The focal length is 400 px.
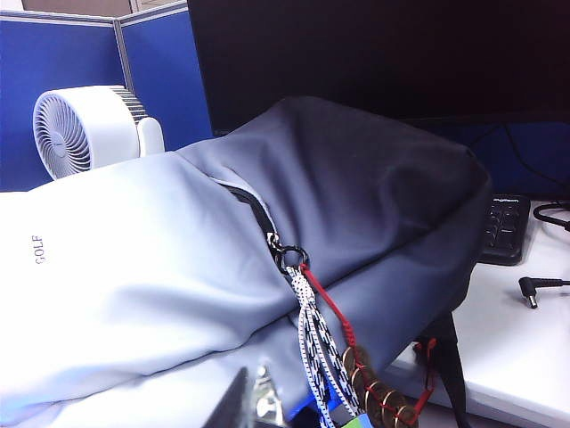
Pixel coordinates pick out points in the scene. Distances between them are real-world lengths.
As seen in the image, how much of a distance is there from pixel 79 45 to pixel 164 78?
7.63 inches

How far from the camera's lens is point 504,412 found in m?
0.277

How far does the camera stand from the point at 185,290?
274 millimetres

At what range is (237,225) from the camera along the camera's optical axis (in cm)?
30.2

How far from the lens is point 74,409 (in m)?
0.240

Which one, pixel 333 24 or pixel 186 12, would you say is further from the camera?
pixel 186 12

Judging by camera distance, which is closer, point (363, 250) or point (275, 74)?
point (363, 250)

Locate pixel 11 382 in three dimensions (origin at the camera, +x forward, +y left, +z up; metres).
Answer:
(0.232, 0.160, -0.097)

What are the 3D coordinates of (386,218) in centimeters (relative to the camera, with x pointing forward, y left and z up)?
(30.2, -7.2, -0.4)

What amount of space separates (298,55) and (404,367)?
465 millimetres

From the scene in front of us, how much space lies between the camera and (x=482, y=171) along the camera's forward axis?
31.5 centimetres

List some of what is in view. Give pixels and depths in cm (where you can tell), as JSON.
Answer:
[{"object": "black keyboard", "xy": [507, 228], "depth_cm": 47.6}, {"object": "black-and-white checked cord", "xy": [312, 344]}, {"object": "blue partition", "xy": [62, 72], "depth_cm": 90.5}, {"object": "red cord", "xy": [332, 305]}, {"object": "white fan", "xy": [85, 133], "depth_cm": 73.4}]

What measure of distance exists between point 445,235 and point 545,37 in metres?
0.303

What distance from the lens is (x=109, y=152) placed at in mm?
767

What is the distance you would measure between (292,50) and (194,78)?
0.419 metres

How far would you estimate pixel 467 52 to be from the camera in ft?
1.607

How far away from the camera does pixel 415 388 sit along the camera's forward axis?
0.306 metres

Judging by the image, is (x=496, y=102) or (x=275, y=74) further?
(x=275, y=74)
